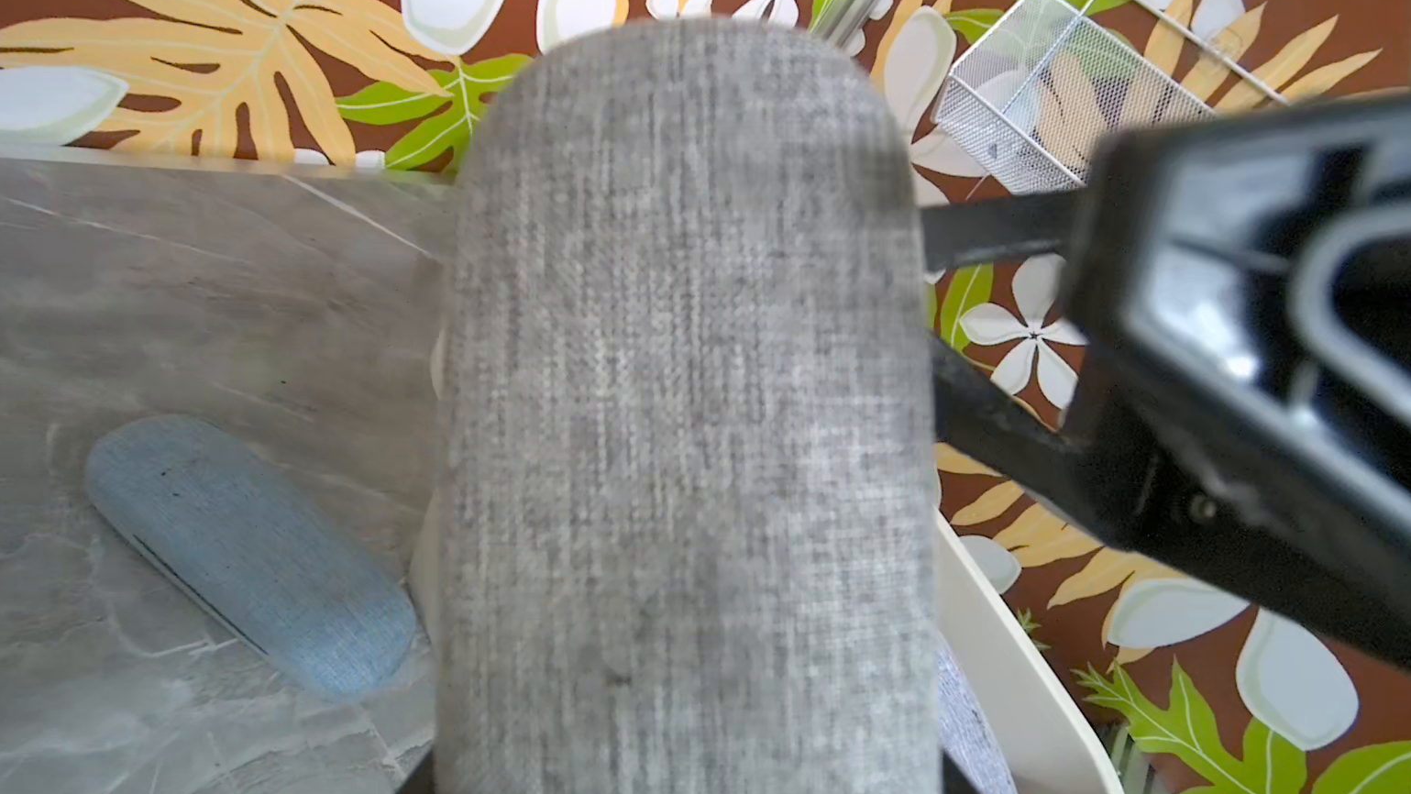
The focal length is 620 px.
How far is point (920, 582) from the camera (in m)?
0.066
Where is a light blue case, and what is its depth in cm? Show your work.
Location: (208, 512)
Edges: (115, 431), (393, 673)
Size in the image = sqrt((393 - 115)^2 + (673 - 431)^2) = 369 px
True size: about 16.2 cm
Depth = focal length * true size / size in the image = 620 * 16.2 / 369 = 27.2 cm
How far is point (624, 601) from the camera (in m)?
0.063
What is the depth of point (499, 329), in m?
0.068
